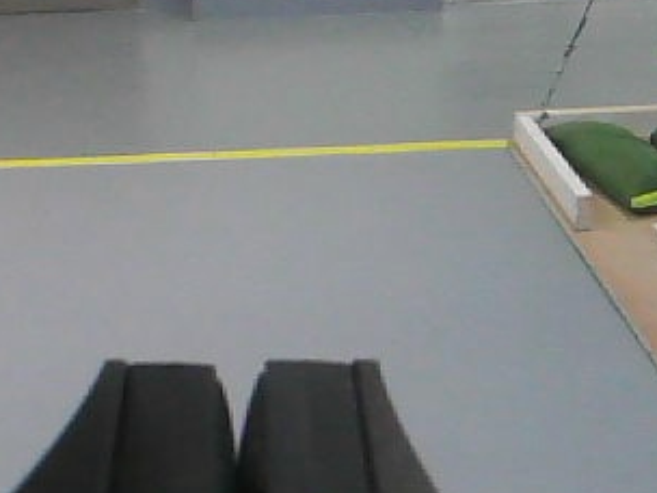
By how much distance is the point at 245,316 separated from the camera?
1.973 meters

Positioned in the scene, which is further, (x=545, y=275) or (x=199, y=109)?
(x=199, y=109)

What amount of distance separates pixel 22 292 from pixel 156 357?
1.340ft

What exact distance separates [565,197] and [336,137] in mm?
713

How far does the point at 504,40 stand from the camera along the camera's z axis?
360.1 cm

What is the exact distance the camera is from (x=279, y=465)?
0.110 meters

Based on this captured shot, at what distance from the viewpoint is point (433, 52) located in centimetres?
348.4

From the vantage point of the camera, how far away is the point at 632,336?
75.10 inches

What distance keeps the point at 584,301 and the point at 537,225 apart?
1.072 feet

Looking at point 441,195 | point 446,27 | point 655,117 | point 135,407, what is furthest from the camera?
point 446,27

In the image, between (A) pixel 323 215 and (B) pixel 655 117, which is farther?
(B) pixel 655 117

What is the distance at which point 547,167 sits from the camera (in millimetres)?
2441

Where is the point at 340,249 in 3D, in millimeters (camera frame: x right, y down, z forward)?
(24, 7, 2209)

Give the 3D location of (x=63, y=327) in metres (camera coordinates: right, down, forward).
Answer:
(-0.486, 0.150, 1.946)

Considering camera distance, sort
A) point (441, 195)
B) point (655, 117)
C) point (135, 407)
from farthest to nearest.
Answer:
1. point (655, 117)
2. point (441, 195)
3. point (135, 407)

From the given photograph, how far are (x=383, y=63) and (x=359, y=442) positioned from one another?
3336mm

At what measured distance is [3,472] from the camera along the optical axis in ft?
5.146

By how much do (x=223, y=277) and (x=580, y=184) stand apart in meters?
0.768

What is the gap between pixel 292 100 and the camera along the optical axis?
10.089 feet

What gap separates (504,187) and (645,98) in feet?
2.630

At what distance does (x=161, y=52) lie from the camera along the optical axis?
3565mm

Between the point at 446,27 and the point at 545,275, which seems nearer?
the point at 545,275

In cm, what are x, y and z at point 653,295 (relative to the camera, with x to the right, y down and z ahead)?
(58.6, 8.5, 201.2)
